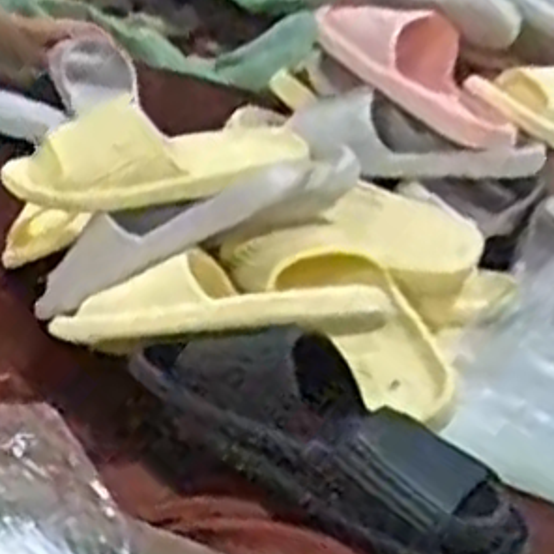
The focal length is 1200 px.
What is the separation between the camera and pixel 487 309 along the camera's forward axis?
3.423 ft

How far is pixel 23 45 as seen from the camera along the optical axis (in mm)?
1740

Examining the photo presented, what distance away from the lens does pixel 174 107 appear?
1731mm

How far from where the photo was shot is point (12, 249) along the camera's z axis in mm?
1101

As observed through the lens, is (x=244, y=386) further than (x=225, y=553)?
Yes

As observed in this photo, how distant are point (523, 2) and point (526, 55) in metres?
0.092

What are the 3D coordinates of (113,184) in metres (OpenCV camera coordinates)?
(-0.132, -0.074, 0.977)

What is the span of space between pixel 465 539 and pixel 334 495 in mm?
88

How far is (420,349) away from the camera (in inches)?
36.27

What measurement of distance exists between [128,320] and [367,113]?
382mm

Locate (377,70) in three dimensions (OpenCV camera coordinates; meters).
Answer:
(0.091, -0.190, 1.171)

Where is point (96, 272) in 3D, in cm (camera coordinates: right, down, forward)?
(-14.7, -0.4, 98.2)

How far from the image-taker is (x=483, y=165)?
1157 millimetres

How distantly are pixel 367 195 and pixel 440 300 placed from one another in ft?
0.408

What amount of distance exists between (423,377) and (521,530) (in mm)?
178

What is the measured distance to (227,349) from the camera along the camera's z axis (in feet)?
2.755

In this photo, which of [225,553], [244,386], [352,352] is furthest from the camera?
[352,352]

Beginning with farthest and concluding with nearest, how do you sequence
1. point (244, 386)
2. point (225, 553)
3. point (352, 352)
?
point (352, 352), point (244, 386), point (225, 553)

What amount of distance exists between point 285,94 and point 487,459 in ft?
1.586

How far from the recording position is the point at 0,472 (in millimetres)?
780

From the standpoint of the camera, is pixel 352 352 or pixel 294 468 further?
pixel 352 352

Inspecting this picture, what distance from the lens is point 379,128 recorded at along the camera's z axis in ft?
3.940
